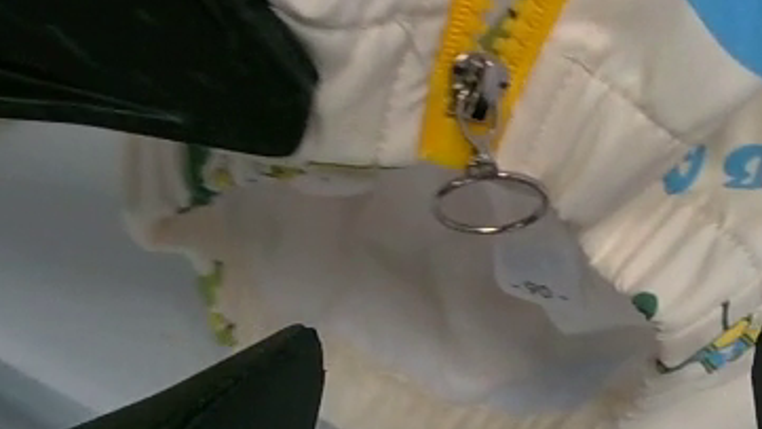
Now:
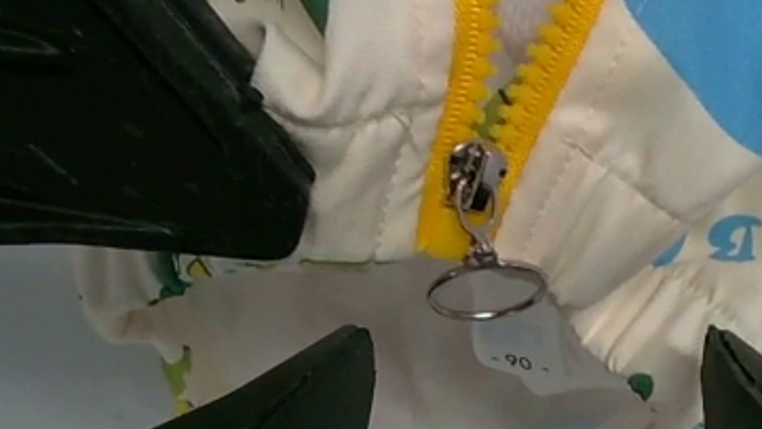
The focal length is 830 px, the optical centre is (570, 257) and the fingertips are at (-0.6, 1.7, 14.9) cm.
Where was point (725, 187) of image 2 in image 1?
[726, 107]
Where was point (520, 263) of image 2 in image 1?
[521, 175]
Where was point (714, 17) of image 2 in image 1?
out of view
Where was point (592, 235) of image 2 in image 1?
[593, 152]
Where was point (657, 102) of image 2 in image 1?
[658, 20]
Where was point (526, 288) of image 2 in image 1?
[529, 203]
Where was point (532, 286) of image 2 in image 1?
[535, 201]
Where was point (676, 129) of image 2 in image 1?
[677, 48]
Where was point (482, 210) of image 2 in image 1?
[482, 119]
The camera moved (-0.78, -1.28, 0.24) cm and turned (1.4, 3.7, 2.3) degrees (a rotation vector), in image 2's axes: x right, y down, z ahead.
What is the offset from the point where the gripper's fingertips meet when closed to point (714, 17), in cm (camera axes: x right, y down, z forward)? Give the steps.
Match in image 1: out of view, so can't triangulate
Estimated depth ≈ 13.6 cm
Right of the camera = (x - centre x) · depth / focal length = (714 - 570) · 13.6 / 830 = 2.4 cm
Down from the camera = (y - centre y) · depth / focal length = (17 - 257) · 13.6 / 830 = -3.9 cm
Offset = (right, down, depth) - fingertips = (2.4, -3.9, 13.6) - (-0.6, 1.7, 14.9) = (3.0, -5.6, -1.3) cm
Between the fingers? no
